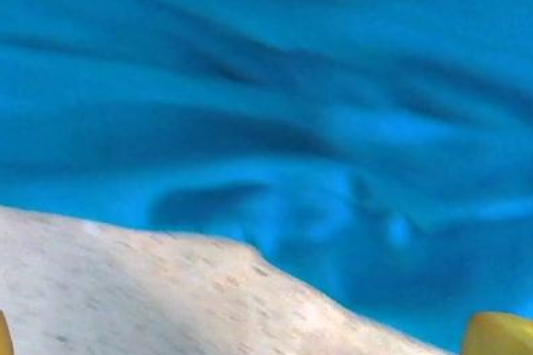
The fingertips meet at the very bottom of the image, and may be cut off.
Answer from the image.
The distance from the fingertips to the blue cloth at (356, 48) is 5.2 in.
